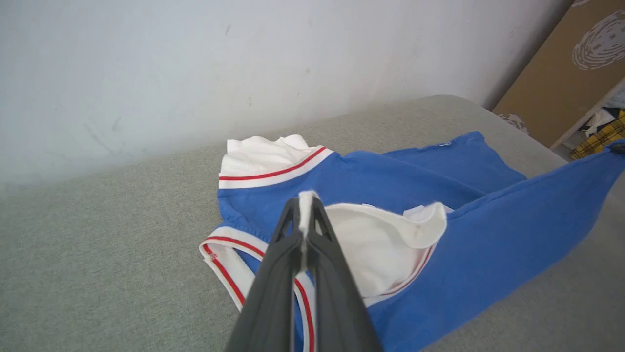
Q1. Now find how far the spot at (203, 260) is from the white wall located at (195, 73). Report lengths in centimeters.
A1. Approx. 30.6cm

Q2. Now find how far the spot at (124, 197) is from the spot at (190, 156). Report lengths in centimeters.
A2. Approx. 9.4cm

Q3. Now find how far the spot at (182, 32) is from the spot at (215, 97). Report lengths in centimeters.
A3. Approx. 11.7cm

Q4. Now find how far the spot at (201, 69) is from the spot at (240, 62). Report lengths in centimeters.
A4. Approx. 6.7cm

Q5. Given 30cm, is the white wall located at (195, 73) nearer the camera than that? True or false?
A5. False

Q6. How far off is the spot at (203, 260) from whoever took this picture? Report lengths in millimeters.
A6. Approx. 233mm

